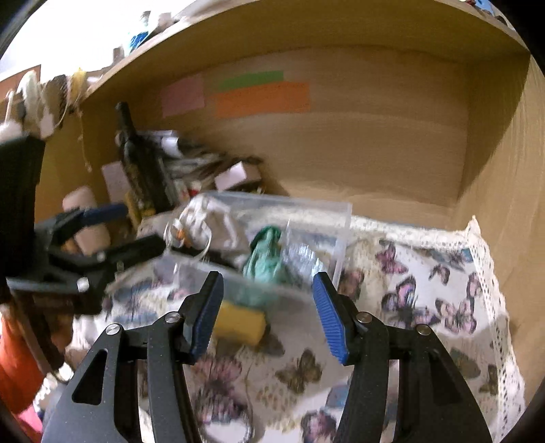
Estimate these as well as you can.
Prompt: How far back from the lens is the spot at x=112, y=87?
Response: 266 mm.

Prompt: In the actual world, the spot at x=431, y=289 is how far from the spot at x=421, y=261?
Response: 49 mm.

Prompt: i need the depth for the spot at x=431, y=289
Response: 195 mm.

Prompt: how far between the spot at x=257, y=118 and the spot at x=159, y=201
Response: 262 mm.

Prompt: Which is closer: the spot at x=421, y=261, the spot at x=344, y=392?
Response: The spot at x=344, y=392.

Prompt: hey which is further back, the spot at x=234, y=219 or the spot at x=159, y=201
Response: The spot at x=159, y=201.

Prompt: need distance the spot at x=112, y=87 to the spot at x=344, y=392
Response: 589 mm.

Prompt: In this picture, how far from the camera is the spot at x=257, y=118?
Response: 388 mm.

